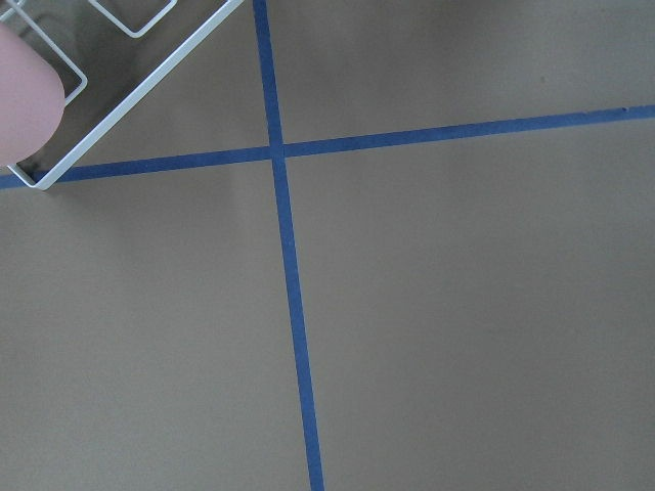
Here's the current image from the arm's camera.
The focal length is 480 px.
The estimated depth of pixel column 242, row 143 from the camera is 13.7 inches.
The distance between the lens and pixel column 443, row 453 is 14.0 inches.
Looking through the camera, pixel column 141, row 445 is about 13.6 inches away.
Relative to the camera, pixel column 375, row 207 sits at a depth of 13.9 inches.
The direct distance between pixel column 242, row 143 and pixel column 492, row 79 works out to 7.6 inches.
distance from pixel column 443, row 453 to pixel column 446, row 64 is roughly 11.5 inches
